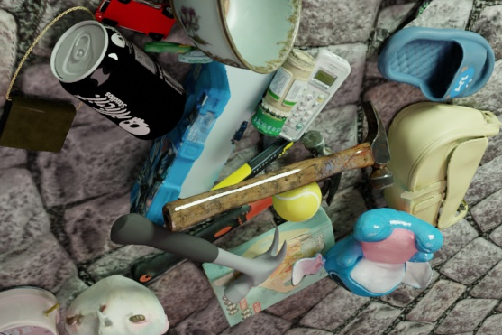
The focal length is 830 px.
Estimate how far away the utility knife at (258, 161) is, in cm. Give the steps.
Edge pixels: (219, 189), (287, 140)
Physical span parallel to the image plane ≈ 11.1 cm
Span in the image = √((287 - 219)² + (189 - 140)²) = 84 px
Distance = focal length · physical span / span in the image = 830 · 11.1 / 84 = 109.7 cm
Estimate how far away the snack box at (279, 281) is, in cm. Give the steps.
Edge pixels: (215, 296), (334, 234)
Physical span parallel to the image plane ≈ 20.0 cm
Span in the image = √((334 - 215)² + (296 - 234)²) = 134 px
Distance = focal length · physical span / span in the image = 830 · 20.0 / 134 = 123.9 cm
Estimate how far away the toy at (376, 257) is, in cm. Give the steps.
Edge pixels: (295, 262), (425, 287)
Physical span parallel to the image plane ≈ 19.1 cm
Span in the image = √((425 - 295)² + (287 - 262)²) = 132 px
Distance = focal length · physical span / span in the image = 830 · 19.1 / 132 = 120.1 cm
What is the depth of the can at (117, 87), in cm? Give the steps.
Edge pixels: (59, 36), (179, 120)
Physical span parallel to the image plane ≈ 15.6 cm
Span in the image = √((179 - 59)² + (120 - 36)²) = 146 px
Distance = focal length · physical span / span in the image = 830 · 15.6 / 146 = 88.7 cm
